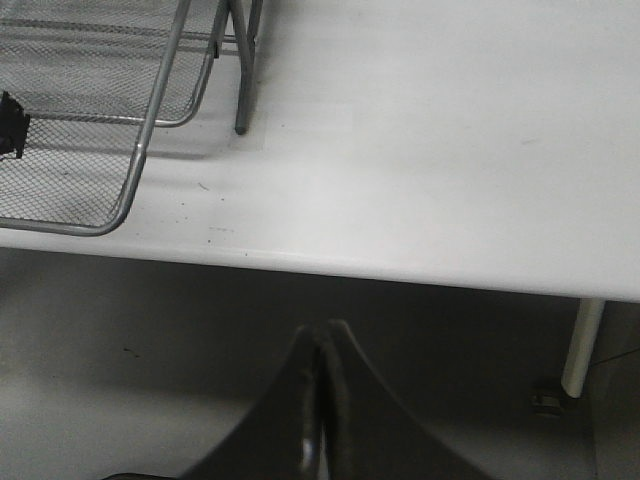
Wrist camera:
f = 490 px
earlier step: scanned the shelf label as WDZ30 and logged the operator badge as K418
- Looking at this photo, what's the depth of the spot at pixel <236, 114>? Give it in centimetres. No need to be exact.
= 44
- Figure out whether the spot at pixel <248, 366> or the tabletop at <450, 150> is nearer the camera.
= tabletop at <450, 150>
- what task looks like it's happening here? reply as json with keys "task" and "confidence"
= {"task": "unclear, no object is being held or moved", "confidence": "low"}
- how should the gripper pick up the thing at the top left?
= grip it by its thick outer rim
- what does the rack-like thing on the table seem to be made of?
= metal wire mesh
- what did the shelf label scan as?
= WDZ30
